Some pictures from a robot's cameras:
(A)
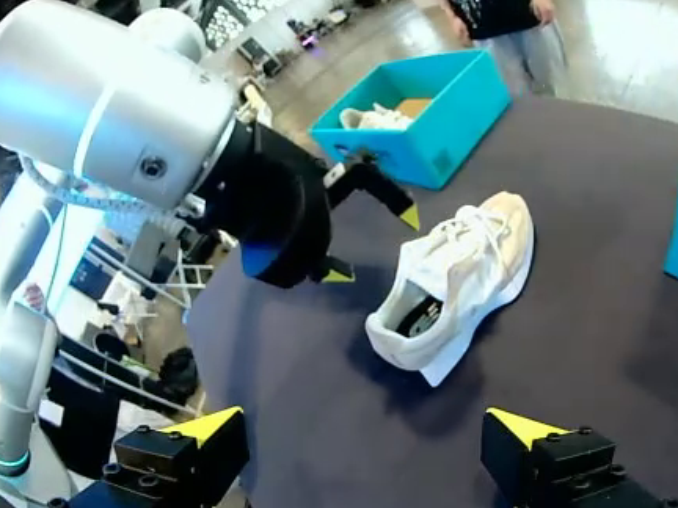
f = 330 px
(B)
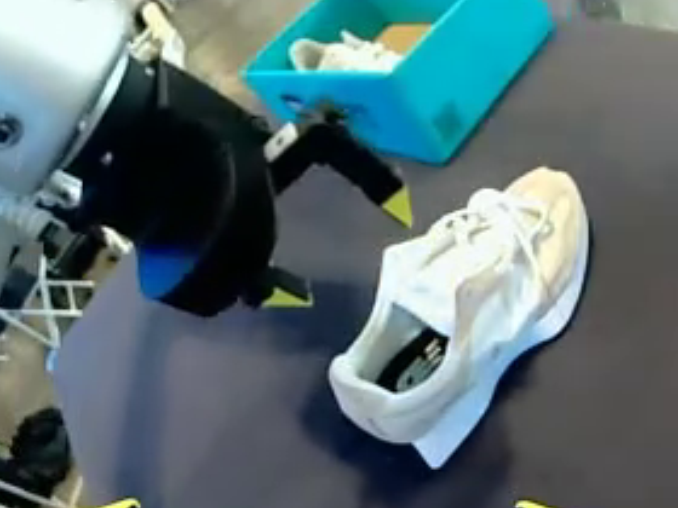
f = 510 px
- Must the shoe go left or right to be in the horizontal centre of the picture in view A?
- left
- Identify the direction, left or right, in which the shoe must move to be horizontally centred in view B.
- left
